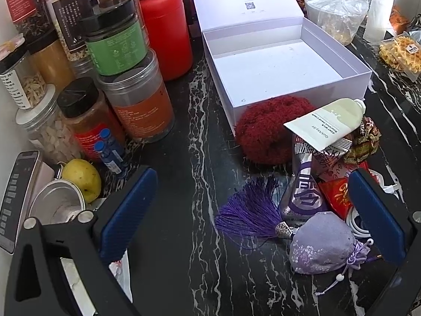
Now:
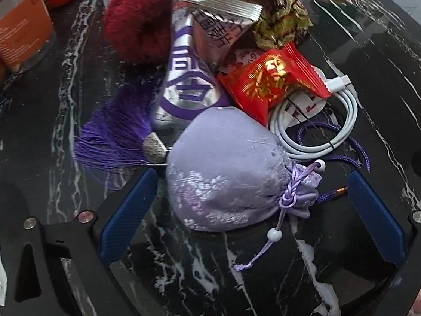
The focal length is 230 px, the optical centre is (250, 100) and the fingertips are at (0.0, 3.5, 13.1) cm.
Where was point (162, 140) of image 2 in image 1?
[289, 226]
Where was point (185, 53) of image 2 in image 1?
[307, 179]
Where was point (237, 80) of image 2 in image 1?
[330, 188]
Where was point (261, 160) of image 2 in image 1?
[343, 242]
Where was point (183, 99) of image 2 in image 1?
[302, 204]
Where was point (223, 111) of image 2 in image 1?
[326, 215]
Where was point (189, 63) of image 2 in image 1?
[309, 185]
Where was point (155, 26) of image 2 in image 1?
[278, 143]
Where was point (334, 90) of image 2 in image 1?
[388, 194]
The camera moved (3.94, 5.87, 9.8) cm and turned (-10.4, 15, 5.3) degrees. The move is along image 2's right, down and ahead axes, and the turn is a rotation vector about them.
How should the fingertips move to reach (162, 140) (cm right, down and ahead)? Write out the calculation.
Match in image 1: (289, 226)
Lens distortion: too large to triangulate
Depth: about 11.5 cm
Right of the camera: about -4.7 cm
Down from the camera: about 2.1 cm
Offset = (right, down, depth) - fingertips = (-4.7, 2.1, 11.5) - (0.0, 3.5, 13.1) = (-4.7, -1.4, -1.6) cm
Between the fingers? maybe
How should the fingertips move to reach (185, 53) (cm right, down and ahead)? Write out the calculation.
Match in image 1: (307, 179)
Lens distortion: too large to triangulate
Depth: about 12.2 cm
Right of the camera: about -3.6 cm
Down from the camera: about -2.6 cm
Offset = (right, down, depth) - fingertips = (-3.6, -2.6, 12.2) - (0.0, 3.5, 13.1) = (-3.6, -6.1, -0.9) cm
Between the fingers? no
